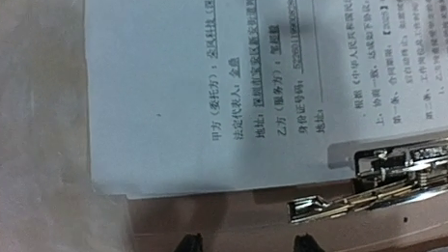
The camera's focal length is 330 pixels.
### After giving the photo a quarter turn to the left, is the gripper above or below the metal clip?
below

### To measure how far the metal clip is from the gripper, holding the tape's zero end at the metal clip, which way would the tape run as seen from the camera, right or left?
left

